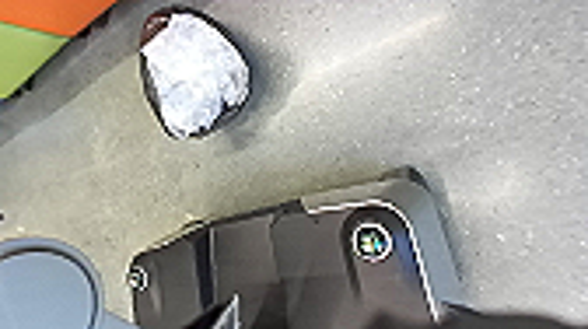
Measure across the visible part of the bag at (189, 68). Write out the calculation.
Actual size: about 22.6 cm
Edges: (148, 91), (234, 44)
Size in the image = sqrt((234 - 148)^2 + (91 - 44)^2) = 98 px
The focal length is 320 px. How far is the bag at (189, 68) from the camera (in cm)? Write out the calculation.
Distance = focal length * actual size / size in the image = 320 * 22.6 / 98 = 73.8 cm
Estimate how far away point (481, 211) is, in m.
0.615
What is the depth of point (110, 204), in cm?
121.2
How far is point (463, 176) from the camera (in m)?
0.628
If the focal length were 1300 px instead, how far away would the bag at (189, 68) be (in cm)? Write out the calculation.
Distance = focal length * actual size / size in the image = 1300 * 22.6 / 98 = 299.8 cm
